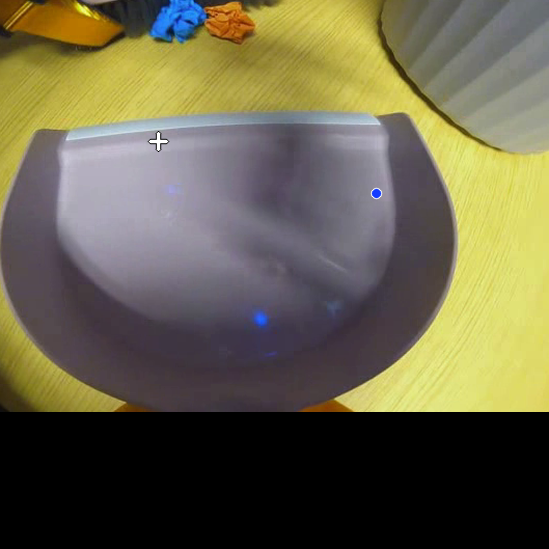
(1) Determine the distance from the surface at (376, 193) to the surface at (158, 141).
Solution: 122 mm
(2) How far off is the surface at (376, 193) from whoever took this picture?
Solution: 174 mm
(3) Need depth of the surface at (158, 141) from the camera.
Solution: 169 mm
